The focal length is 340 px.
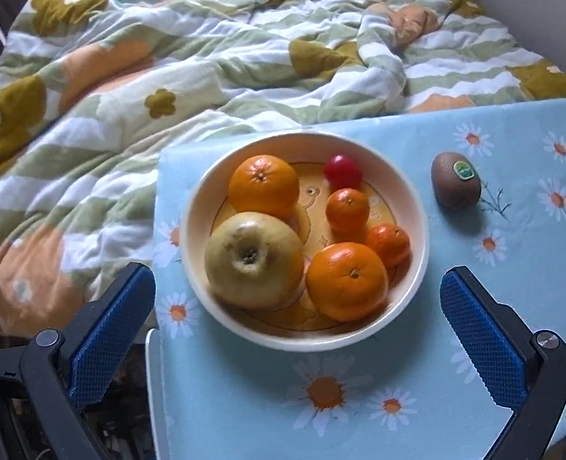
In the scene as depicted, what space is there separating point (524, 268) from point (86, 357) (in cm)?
33.9

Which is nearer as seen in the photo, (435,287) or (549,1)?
(435,287)

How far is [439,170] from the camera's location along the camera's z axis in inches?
11.53

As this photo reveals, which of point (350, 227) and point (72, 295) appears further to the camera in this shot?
point (72, 295)

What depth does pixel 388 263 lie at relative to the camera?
0.831ft

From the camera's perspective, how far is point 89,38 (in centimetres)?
64.8

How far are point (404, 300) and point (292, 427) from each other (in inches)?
4.91

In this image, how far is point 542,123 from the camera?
1.174 feet

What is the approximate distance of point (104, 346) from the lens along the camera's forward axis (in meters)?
0.08

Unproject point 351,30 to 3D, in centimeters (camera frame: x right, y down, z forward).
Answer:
(17.9, -51.8, 76.6)

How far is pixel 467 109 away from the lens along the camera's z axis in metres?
0.37

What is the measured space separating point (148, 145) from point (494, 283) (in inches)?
24.33

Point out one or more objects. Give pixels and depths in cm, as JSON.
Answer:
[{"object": "kiwi", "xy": [456, 180], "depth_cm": 27.9}, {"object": "yellow apple", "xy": [253, 260], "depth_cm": 22.2}, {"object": "red cherry tomato", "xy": [341, 170], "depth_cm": 29.5}, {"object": "cream bowl", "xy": [414, 243], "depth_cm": 26.1}]

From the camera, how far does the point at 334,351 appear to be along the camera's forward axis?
0.813 ft

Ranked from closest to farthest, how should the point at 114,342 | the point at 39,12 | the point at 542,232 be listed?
the point at 114,342 → the point at 542,232 → the point at 39,12

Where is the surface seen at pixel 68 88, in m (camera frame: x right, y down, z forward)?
(-0.491, -0.291, 0.600)

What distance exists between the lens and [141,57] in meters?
0.69

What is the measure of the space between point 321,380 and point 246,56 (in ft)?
2.18
